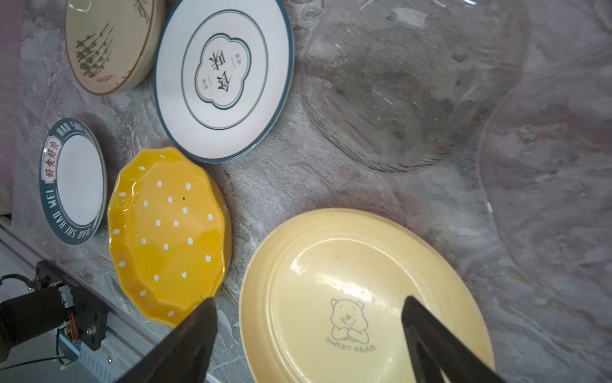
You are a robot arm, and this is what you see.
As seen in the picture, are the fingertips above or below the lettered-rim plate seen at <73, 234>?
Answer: In the picture, the fingertips are below the lettered-rim plate seen at <73, 234>.
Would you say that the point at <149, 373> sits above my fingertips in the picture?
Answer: No.
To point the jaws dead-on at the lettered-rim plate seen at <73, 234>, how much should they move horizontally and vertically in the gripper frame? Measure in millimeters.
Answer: The alignment correction needed for the lettered-rim plate seen at <73, 234> in the gripper's own frame is 366 millimeters left and 128 millimeters down.
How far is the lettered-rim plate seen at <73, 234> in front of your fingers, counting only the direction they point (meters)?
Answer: Along the gripper's pointing direction, the lettered-rim plate seen at <73, 234> lies ahead of the fingertips by 0.212 meters.
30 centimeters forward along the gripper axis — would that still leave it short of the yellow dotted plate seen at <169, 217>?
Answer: no
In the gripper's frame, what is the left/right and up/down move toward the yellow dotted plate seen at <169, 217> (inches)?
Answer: To line the gripper up with the yellow dotted plate seen at <169, 217> in its own frame, it should move 6.7 inches left and 2.6 inches down.
